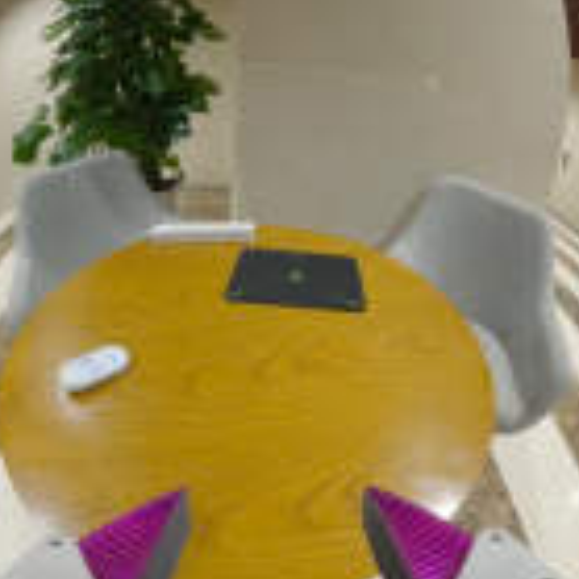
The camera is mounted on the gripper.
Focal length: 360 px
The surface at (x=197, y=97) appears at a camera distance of 5 ft.
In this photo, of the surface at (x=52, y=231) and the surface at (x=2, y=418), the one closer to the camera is the surface at (x=2, y=418).
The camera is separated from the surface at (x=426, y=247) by 4 ft.
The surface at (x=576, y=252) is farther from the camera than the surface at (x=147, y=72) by 8 ft.
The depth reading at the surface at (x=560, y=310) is 8 ft.
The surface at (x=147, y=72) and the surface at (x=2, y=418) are 5 ft apart.
